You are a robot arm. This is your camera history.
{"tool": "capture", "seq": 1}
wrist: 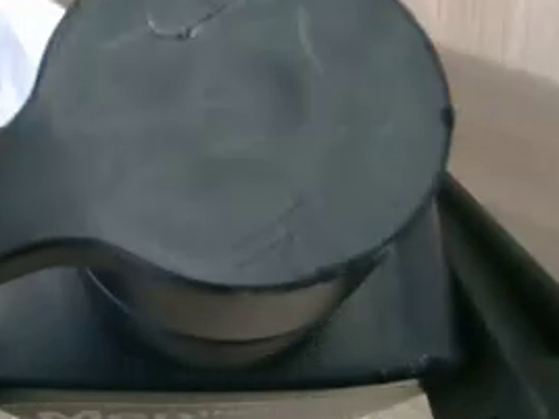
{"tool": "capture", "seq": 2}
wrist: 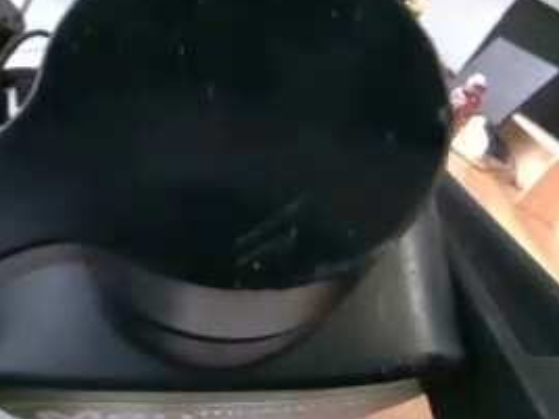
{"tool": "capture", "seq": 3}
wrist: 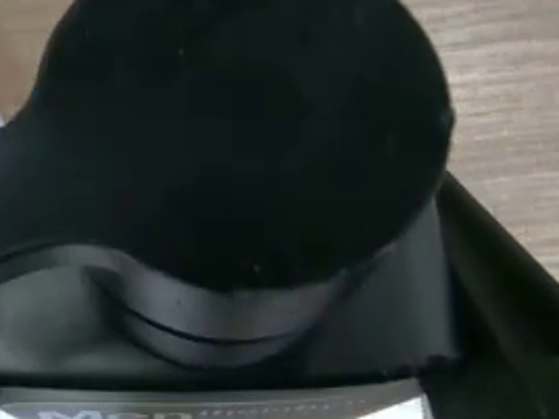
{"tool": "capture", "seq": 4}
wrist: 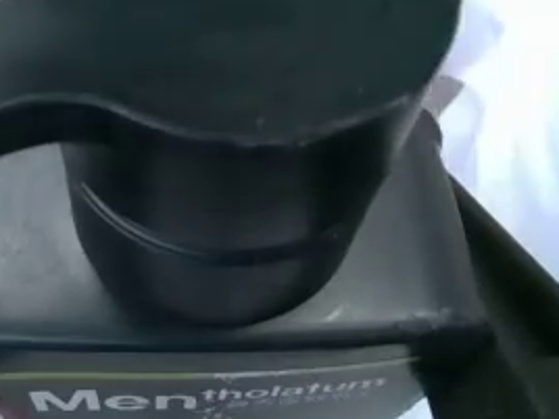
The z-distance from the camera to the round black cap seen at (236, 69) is 1.9 inches.
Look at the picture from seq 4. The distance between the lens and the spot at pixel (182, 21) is 2.0 inches.
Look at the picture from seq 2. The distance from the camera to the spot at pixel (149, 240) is 2.3 inches.
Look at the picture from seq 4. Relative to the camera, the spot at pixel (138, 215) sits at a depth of 2.2 inches.
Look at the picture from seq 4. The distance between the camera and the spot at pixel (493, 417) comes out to 3.4 inches.
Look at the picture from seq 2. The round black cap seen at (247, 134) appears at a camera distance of 2.3 inches.
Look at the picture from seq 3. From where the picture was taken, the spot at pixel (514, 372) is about 3.3 inches away.
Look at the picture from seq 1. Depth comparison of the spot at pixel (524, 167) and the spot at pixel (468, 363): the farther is the spot at pixel (524, 167).
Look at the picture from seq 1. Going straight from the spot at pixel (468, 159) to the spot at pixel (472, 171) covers 0.4 inches.
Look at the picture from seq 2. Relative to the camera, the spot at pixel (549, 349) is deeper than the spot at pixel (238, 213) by 1.2 inches.
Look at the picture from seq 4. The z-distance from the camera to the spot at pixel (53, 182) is 2.9 inches.
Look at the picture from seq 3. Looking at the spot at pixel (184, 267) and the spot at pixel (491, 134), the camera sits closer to the spot at pixel (184, 267).
